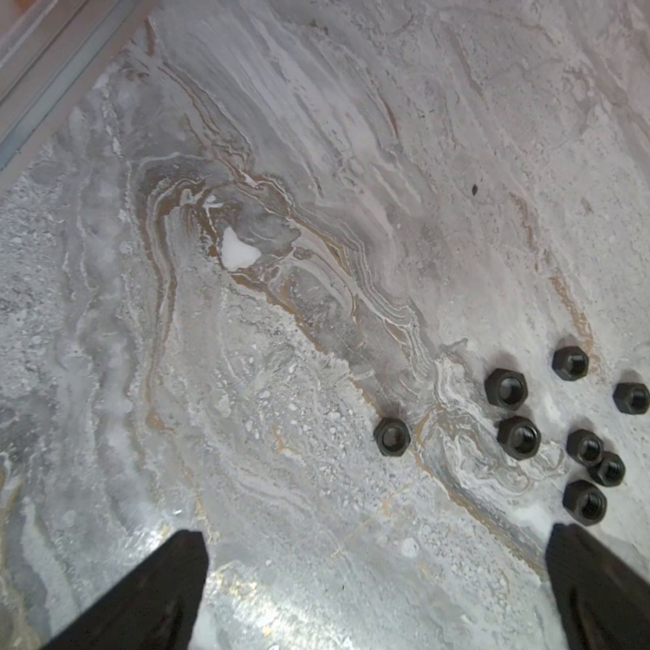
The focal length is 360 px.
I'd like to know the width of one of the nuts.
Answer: ~23 mm.
